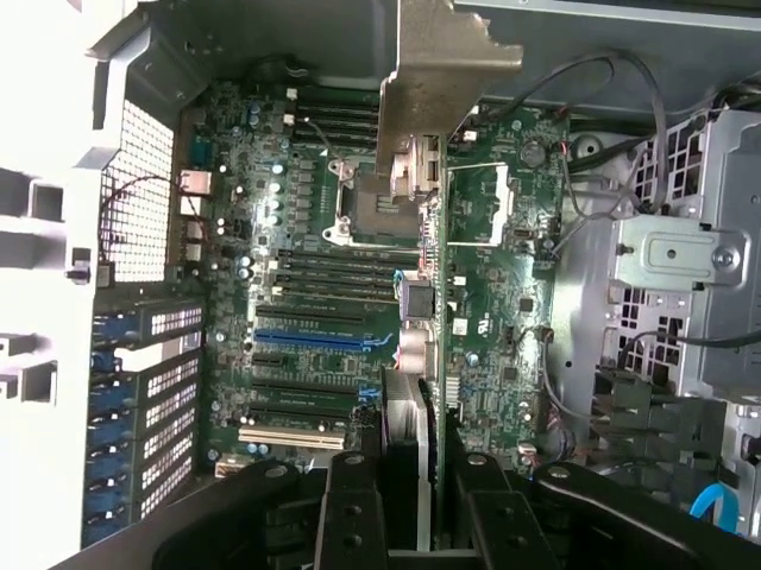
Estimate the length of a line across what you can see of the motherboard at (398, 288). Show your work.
Real size ≈ 28.9 cm
Edges: (203, 277), (551, 298)
Apparent size = √((551 − 203)² + (298 − 277)²) = 349 px
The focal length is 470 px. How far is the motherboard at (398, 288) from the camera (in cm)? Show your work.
Depth = focal length × real size ÷ apparent size = 470 × 28.9 ÷ 349 = 38.9 cm
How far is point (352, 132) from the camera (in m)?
0.381
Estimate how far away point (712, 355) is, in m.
0.310
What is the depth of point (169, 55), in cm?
27.7
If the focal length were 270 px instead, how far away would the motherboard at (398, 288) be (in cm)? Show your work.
Depth = focal length × real size ÷ apparent size = 270 × 28.9 ÷ 349 = 22.4 cm
